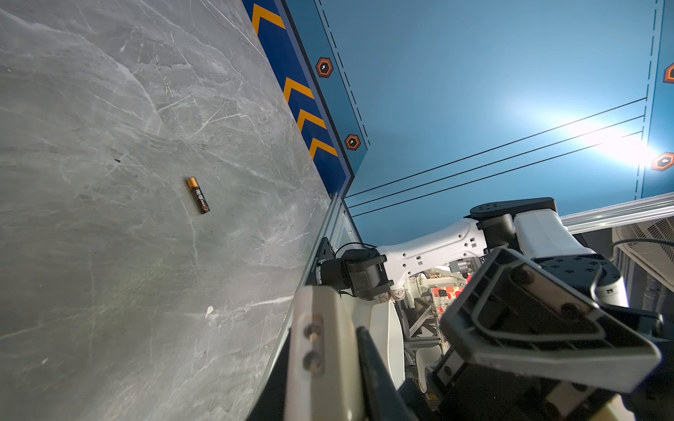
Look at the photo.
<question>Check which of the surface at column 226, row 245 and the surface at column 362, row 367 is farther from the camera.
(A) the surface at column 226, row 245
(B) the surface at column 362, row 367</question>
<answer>A</answer>
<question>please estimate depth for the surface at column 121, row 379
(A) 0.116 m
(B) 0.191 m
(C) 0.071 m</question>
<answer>B</answer>
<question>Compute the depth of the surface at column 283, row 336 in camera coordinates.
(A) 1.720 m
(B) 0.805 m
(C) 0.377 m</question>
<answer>C</answer>
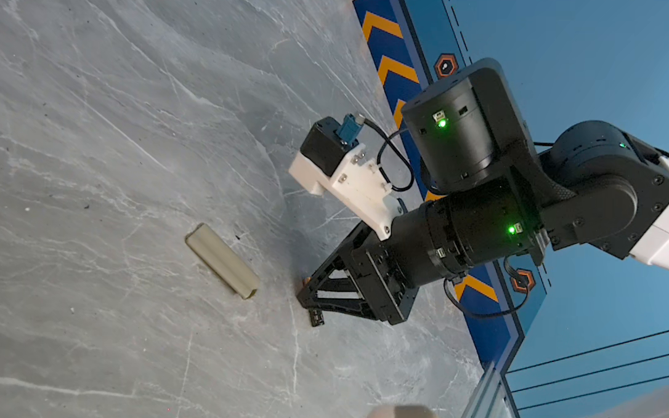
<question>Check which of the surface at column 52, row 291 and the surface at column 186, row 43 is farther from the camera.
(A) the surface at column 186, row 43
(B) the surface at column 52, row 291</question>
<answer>A</answer>
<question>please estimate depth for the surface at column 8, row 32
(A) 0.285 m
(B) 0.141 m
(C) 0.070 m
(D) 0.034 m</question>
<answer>A</answer>
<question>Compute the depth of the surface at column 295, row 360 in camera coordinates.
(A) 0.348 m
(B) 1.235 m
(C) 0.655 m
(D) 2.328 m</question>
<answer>A</answer>
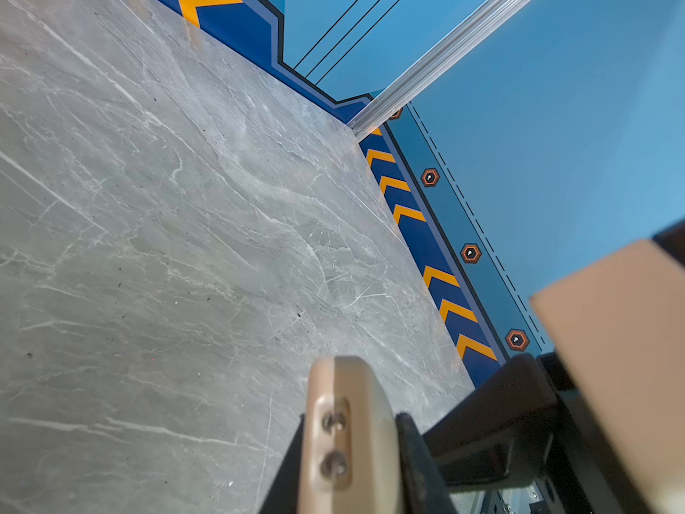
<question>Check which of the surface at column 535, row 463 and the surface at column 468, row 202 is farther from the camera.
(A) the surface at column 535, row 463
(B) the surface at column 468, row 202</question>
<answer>B</answer>
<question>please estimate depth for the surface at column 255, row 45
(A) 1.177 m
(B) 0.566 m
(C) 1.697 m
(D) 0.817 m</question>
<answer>B</answer>
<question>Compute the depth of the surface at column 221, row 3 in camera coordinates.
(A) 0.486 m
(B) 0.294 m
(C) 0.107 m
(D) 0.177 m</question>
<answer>A</answer>
